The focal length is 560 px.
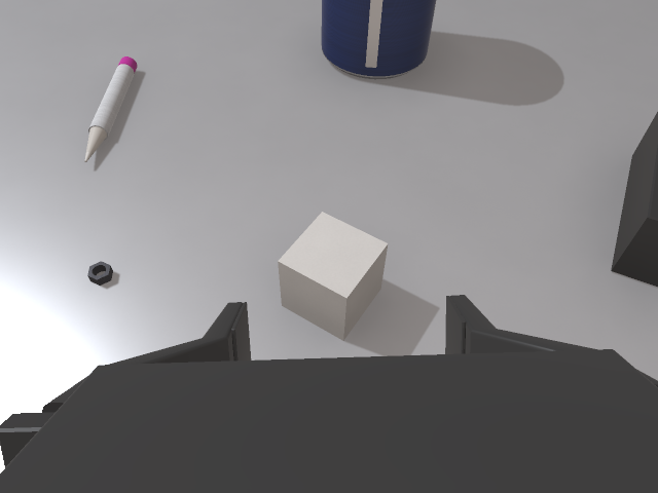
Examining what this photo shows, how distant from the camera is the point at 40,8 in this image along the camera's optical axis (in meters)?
0.43

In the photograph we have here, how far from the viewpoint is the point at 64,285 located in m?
0.27

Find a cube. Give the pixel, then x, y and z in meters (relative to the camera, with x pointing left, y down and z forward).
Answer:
(332, 274), at (-0.001, 0.012, 0.231)

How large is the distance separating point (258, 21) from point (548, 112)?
8.62 inches

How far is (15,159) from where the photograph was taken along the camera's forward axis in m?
0.32

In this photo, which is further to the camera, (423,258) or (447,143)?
(447,143)

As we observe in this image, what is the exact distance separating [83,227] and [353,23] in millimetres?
198

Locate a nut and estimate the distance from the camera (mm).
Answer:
(98, 269), 269 mm

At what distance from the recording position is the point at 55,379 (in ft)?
0.77

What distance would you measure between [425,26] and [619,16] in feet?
0.60

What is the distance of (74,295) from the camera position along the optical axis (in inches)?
10.33

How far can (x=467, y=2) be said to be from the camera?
1.456 feet

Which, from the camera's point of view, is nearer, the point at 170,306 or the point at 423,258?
the point at 170,306

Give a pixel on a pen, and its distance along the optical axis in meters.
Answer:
[110,105], 0.337 meters

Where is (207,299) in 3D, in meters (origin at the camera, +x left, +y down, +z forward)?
(0.057, 0.025, 0.262)

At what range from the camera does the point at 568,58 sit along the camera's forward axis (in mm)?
396

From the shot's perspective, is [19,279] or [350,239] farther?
[19,279]

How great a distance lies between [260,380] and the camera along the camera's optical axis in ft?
0.28

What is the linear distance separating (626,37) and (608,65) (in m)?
0.04

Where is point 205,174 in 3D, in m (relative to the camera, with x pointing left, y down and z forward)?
(0.070, -0.041, 0.315)
